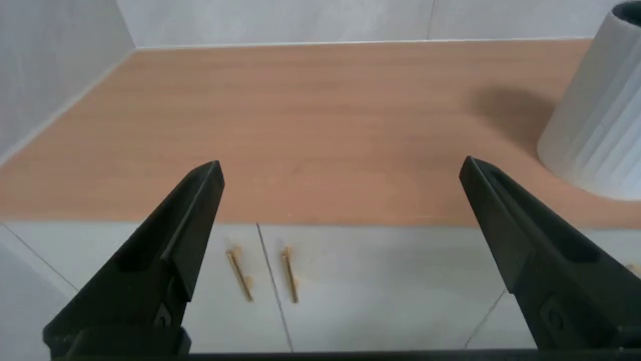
The image puts the holder at pixel x=601, y=110 at a depth of 15 in.
From the camera's viewpoint, the closer of point x=225, y=87 and point x=285, y=203 is point x=285, y=203.
Point x=492, y=77 has a depth from the camera of 28 in.
Of point x=281, y=347 and point x=75, y=236, the one in front from the camera's view is point x=75, y=236.
